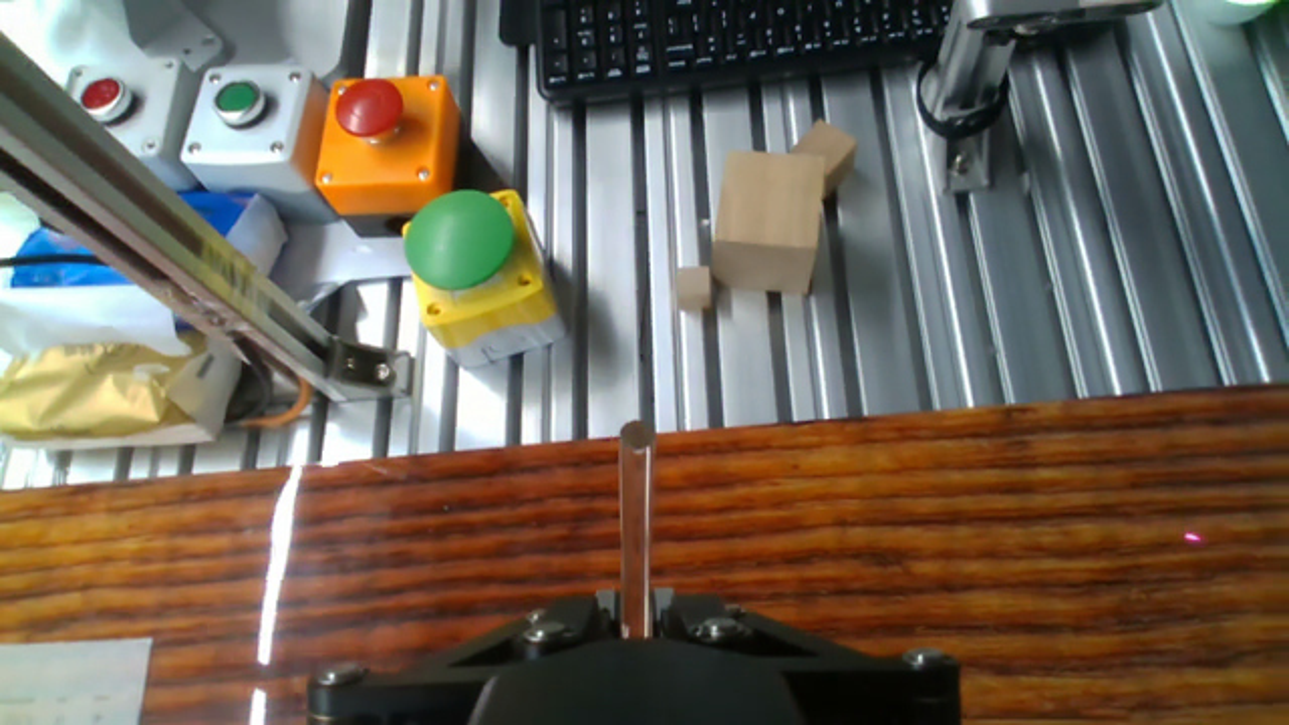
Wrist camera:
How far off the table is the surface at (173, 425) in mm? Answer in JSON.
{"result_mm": 52}
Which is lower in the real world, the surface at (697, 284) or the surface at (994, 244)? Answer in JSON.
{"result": "surface at (994, 244)"}
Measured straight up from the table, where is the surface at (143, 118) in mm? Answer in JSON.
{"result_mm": 87}
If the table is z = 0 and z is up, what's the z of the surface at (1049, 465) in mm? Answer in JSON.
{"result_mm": 0}
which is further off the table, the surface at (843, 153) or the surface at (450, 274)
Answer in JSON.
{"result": "surface at (450, 274)"}
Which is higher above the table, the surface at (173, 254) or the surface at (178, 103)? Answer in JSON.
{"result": "surface at (173, 254)"}
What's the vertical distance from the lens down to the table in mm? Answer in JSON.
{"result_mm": 490}
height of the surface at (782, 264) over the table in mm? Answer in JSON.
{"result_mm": 37}
